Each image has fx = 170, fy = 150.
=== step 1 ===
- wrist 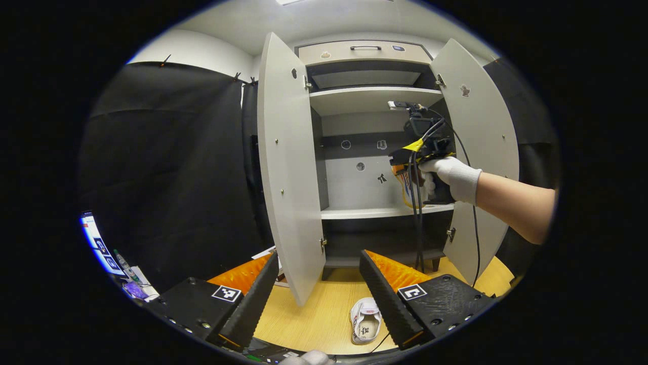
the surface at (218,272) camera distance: 715 mm.
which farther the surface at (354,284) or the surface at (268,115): The surface at (354,284).
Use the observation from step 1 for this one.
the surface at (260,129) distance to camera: 221 mm.
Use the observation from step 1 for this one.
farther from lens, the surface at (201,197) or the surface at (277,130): The surface at (201,197).
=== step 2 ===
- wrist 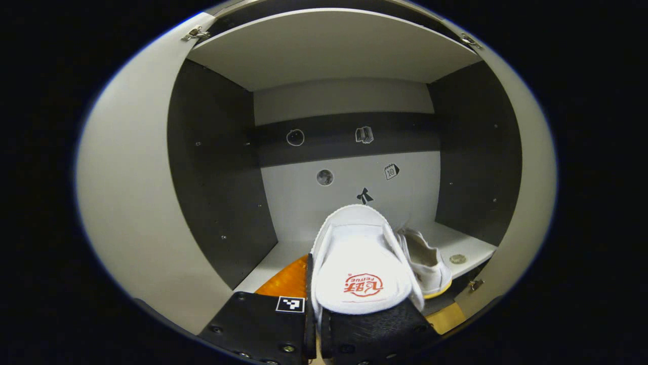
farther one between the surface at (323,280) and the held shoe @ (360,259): The held shoe @ (360,259).
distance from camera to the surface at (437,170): 375 mm.
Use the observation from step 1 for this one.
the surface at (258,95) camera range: 212 mm.
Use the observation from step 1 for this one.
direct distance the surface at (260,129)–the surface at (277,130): 45 mm.
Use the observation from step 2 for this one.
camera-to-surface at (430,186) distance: 386 mm.
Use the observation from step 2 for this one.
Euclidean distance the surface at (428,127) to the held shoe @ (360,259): 421 mm.
